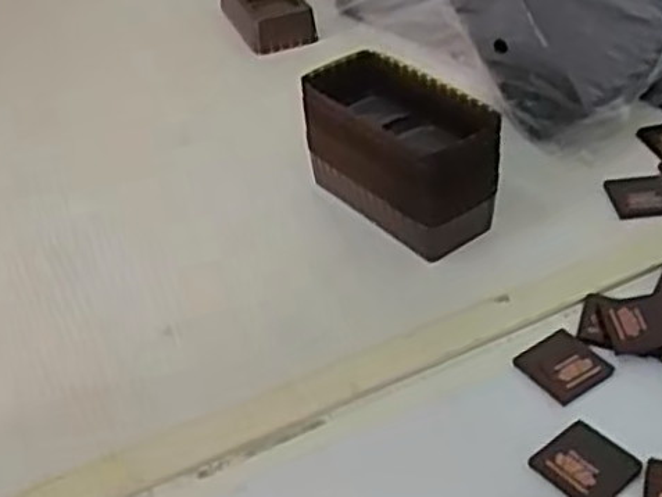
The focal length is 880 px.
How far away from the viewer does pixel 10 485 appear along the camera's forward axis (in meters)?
0.390

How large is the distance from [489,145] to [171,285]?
18.7 cm

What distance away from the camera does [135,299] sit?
1.565ft

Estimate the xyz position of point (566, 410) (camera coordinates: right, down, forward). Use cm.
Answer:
(10.7, 7.3, 39.9)

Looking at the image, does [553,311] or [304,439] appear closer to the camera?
[304,439]

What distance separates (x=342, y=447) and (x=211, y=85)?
0.433 m

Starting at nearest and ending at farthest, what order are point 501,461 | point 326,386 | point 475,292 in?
point 501,461
point 326,386
point 475,292

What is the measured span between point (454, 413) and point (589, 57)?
0.252 meters

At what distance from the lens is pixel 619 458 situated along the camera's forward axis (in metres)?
0.375

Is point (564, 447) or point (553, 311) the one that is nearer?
point (564, 447)

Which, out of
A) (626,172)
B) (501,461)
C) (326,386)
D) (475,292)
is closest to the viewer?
(501,461)

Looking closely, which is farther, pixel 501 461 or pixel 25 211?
pixel 25 211

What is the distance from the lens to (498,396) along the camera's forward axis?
409 mm

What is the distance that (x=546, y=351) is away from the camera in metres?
0.427

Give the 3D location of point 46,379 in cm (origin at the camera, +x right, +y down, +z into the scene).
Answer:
(-14.4, 6.6, 44.0)

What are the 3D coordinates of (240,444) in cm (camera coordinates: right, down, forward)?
(-4.1, 8.9, 39.6)

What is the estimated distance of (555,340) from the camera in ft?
1.420

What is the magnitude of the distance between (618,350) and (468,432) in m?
0.086

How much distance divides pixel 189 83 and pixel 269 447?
444 mm

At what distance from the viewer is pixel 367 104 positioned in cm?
51.7

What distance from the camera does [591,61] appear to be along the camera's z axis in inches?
21.02

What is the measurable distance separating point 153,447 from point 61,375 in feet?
0.241

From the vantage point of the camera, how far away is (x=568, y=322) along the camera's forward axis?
1.448 feet
